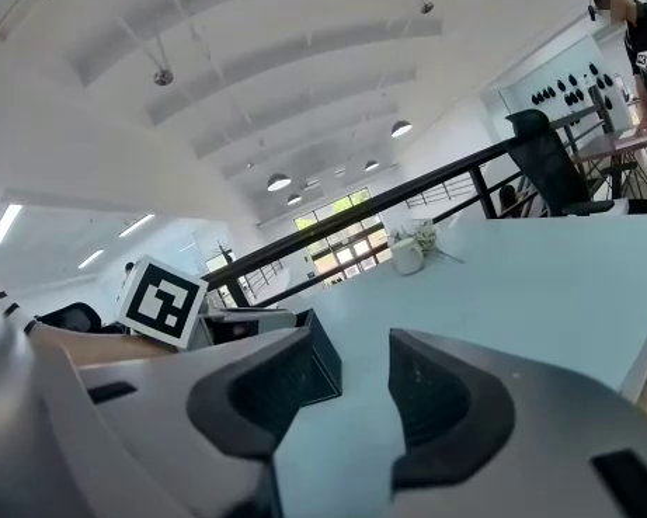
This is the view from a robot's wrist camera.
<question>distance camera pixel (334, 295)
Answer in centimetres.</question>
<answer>Close to 79.2 cm.</answer>
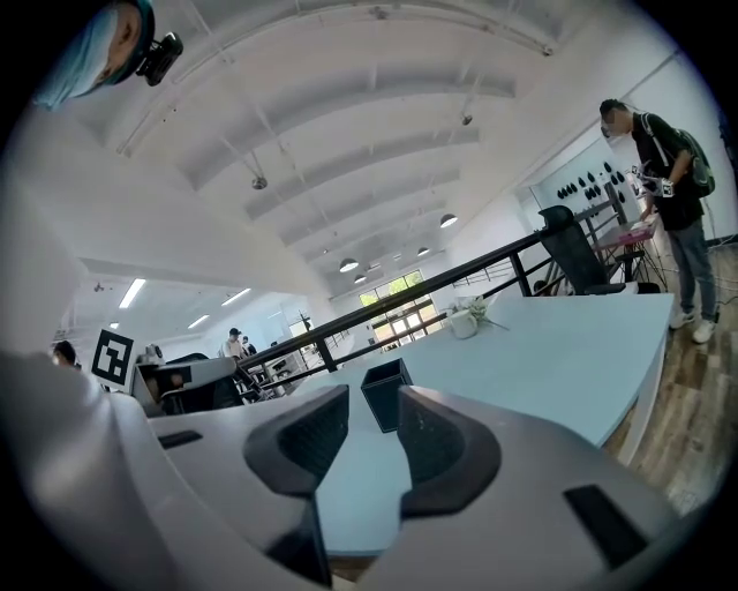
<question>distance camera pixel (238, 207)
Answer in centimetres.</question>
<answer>Close to 286.4 cm.</answer>
